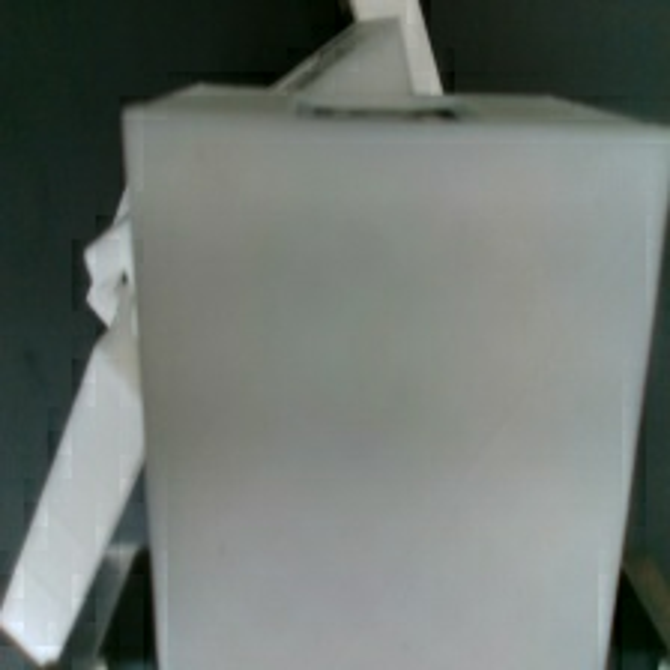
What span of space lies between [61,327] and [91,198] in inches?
1.55

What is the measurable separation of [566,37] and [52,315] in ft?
0.800

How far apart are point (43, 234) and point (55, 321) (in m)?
0.023

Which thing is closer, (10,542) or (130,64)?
(130,64)

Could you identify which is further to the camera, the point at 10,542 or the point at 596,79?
the point at 10,542

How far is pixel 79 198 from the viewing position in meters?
0.213

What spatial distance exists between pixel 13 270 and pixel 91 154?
1.98 inches

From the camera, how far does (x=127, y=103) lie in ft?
0.677

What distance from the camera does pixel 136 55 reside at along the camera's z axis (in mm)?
203

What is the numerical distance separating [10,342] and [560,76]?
26.3 centimetres

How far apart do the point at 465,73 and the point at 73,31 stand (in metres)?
0.168

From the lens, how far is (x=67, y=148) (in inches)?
8.23

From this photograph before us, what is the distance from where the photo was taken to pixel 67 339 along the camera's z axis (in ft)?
0.739

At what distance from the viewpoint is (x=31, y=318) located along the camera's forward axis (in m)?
0.223

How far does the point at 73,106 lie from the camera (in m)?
0.206

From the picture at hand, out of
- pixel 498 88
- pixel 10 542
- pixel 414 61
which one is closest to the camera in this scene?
pixel 414 61

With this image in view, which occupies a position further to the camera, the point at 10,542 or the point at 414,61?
the point at 10,542

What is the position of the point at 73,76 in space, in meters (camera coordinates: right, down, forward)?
(-0.115, -0.061, 0.204)

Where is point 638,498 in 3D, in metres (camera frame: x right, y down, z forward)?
(0.157, 0.050, 0.249)

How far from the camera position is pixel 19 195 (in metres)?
0.212

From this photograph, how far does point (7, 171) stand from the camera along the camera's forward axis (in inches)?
8.27

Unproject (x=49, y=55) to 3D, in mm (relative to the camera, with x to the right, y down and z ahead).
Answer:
(-124, -66, 202)

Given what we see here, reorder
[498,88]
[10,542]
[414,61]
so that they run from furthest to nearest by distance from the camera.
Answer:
[10,542]
[498,88]
[414,61]
